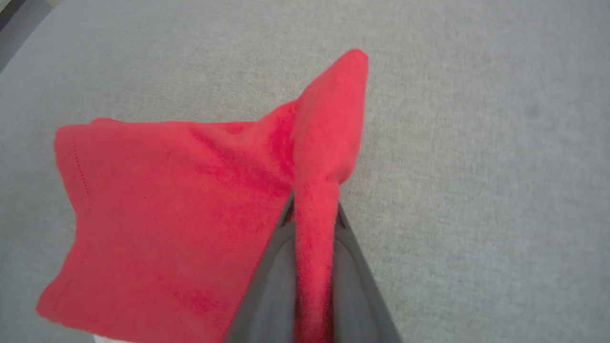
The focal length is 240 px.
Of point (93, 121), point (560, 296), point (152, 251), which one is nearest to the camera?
point (560, 296)

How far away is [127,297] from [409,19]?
1.013 ft

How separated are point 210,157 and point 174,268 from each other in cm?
7.9

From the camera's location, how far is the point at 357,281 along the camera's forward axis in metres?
0.061

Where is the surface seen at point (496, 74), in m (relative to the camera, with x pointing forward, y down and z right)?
(0.177, -0.075, 0.148)

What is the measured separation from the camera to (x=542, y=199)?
14.2 cm

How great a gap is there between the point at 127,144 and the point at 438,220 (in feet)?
0.786

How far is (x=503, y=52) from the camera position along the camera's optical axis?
0.184m

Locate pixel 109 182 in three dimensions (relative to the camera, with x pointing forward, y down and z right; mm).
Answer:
(186, 9, -159)

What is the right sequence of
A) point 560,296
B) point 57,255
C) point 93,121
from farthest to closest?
point 93,121
point 57,255
point 560,296

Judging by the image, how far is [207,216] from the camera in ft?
0.546

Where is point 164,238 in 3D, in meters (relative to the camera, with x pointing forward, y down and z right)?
(0.166, 0.049, -0.101)

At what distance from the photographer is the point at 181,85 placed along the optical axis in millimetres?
218

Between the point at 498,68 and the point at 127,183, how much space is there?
30.7 centimetres

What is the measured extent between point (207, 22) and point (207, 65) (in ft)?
0.221

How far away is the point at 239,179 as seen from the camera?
16.9 centimetres

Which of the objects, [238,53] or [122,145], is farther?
[238,53]

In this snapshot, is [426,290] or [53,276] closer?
[426,290]

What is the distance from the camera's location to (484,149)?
15.8 cm

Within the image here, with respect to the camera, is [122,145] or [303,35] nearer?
[122,145]

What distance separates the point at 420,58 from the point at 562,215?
0.146 meters

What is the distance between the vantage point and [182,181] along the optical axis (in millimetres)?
176

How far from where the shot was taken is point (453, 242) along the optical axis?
14.3cm
